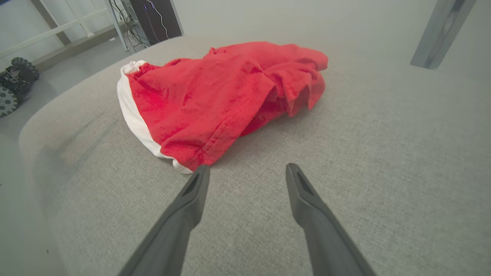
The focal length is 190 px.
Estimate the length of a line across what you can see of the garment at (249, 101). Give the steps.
Physical size ≈ 22.9 cm
Edges: (127, 123), (323, 89)
Size in the image = √((323 − 127)² + (123 − 89)²) = 199 px
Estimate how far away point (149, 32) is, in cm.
135.8
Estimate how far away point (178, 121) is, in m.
0.194
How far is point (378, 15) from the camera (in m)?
0.467
